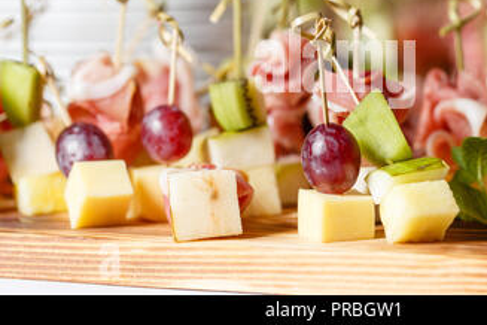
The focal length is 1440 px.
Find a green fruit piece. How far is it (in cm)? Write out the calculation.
Location: (404, 175)
Opposite edges: (368, 185), (446, 164)
Apparent span = sqrt((446 - 368)^2 + (185 - 164)^2) = 81 px
Actual span: about 2.3 cm
Depth = focal length * actual span / apparent span = 1440 * 2.3 / 81 = 40.9 cm
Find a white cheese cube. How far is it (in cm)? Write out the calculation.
Location: (201, 203)
Opposite edges: (161, 176), (242, 231)
Apparent span = sqrt((242 - 161)^2 + (231 - 176)^2) = 98 px
Actual span: about 2.9 cm
Depth = focal length * actual span / apparent span = 1440 * 2.9 / 98 = 42.6 cm
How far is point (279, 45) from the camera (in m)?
0.481
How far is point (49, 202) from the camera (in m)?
0.476
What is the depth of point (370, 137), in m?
0.434
